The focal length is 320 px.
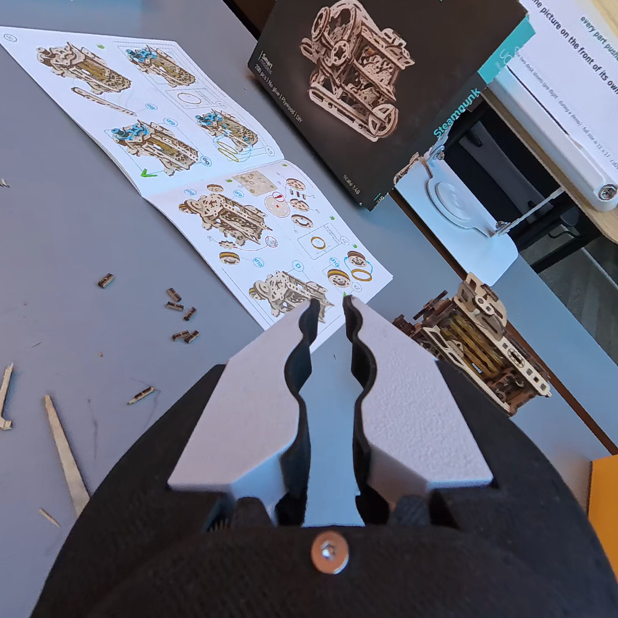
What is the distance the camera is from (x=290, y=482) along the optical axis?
0.238 ft

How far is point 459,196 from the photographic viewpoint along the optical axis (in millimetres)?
428

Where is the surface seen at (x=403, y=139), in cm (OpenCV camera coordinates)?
(8.4, -14.3, 27.8)

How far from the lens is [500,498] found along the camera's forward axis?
5.6 centimetres

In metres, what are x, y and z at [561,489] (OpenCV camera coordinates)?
(0.050, 0.036, 0.056)

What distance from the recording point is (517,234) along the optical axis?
1154 mm

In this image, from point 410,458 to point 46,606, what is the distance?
64 mm

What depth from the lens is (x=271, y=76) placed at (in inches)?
13.29

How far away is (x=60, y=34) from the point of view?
0.272 m

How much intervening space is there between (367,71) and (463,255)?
0.691 ft

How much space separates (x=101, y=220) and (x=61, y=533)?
0.163 metres

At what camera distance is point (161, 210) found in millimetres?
223

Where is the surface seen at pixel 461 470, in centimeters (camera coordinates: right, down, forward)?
(3.2, 3.4, 6.1)

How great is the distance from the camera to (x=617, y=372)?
40.6cm

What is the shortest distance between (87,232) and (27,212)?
0.091 feet

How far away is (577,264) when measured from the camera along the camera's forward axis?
2743 mm

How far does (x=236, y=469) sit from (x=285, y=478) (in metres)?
0.012

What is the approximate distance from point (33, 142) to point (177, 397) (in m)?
0.180
